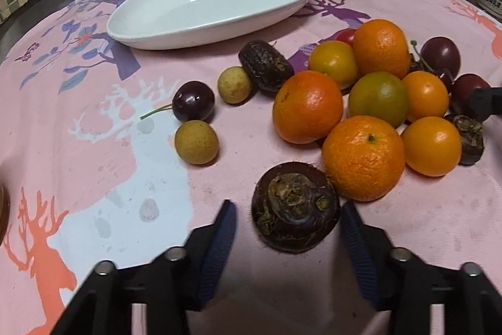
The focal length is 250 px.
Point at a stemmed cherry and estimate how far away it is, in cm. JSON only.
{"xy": [194, 101], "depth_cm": 14.8}
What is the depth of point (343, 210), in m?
0.116
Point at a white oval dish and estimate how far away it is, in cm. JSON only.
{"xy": [214, 3], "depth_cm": 27.3}
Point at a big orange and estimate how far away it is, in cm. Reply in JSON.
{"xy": [362, 158], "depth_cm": 11.2}
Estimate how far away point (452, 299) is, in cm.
5.6
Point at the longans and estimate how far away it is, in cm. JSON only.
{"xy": [196, 144], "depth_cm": 13.0}
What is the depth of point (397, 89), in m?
0.134
